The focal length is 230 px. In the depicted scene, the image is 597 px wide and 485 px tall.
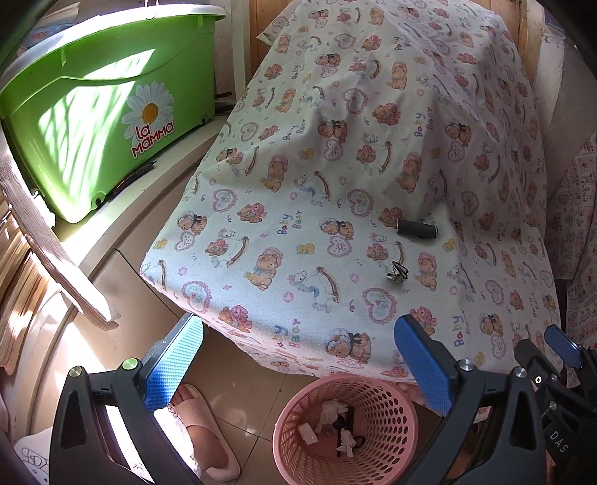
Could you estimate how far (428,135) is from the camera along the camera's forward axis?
0.212m

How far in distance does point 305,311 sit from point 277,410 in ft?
1.454

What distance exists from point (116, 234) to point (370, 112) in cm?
36.6

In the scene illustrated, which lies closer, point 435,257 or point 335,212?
point 435,257

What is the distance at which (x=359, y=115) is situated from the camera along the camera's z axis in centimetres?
24.0

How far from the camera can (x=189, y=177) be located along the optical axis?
362mm

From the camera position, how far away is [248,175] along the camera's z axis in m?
0.279

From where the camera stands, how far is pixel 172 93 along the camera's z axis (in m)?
0.287

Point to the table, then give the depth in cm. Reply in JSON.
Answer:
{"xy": [336, 168], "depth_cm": 27.2}

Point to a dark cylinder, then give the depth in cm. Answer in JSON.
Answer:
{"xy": [416, 228], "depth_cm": 24.1}

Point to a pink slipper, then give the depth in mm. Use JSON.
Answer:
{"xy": [194, 413], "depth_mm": 392}

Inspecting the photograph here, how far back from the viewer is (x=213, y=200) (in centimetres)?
27.0

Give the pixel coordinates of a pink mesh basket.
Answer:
(388, 395)

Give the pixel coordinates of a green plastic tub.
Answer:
[93, 123]

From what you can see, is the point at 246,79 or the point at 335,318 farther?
the point at 246,79

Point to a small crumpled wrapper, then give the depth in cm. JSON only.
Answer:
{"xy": [398, 274], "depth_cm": 21.1}

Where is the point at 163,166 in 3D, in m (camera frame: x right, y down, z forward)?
(-0.220, -0.135, 0.314)

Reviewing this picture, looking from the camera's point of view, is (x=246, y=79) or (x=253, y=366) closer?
(x=246, y=79)

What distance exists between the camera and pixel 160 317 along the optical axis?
0.376m

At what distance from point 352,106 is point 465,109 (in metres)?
0.150

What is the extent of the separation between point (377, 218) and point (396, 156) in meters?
0.080

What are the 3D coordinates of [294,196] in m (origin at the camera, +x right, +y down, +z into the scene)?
(-0.003, -0.065, 0.276)

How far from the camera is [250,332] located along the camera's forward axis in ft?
0.624
